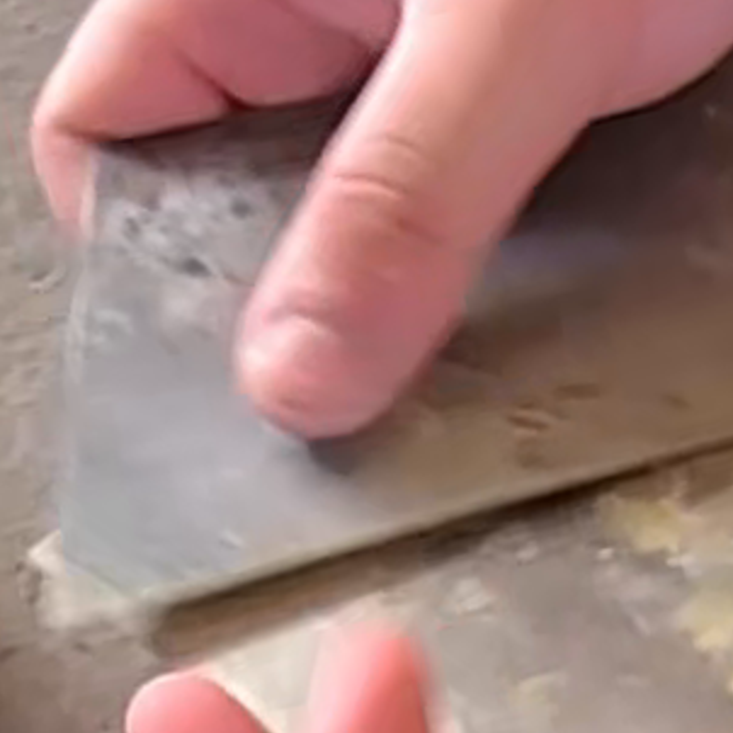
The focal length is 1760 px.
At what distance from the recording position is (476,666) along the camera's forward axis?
0.20m

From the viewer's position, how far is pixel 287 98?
25.4 centimetres

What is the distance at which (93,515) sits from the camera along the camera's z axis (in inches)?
8.34

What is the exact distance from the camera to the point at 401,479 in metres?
0.21

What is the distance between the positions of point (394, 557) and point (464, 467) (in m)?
0.01

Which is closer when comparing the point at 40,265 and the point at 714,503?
the point at 714,503

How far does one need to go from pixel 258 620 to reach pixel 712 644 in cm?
5.2

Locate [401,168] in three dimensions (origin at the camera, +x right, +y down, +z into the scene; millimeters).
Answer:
(4, -23, 208)

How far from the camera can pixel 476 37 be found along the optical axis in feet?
0.68

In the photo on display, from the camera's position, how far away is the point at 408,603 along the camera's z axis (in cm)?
20.6

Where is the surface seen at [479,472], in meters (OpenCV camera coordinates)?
(0.014, 0.013, 0.214)

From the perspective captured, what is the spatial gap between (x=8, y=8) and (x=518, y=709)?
0.65 m

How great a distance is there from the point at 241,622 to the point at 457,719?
2.9 centimetres

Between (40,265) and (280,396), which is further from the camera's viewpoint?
(40,265)

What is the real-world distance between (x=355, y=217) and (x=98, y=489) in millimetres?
45

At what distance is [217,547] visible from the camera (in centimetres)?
20.9

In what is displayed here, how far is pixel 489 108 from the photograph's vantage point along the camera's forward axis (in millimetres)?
209

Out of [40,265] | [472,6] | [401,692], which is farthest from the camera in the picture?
[40,265]

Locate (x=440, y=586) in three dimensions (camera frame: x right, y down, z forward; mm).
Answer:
(9, 26, 207)

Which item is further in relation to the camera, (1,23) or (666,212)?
(1,23)

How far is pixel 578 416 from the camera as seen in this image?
0.22 m

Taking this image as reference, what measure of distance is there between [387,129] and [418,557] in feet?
0.17

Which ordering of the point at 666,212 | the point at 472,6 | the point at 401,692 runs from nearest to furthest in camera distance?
1. the point at 401,692
2. the point at 472,6
3. the point at 666,212
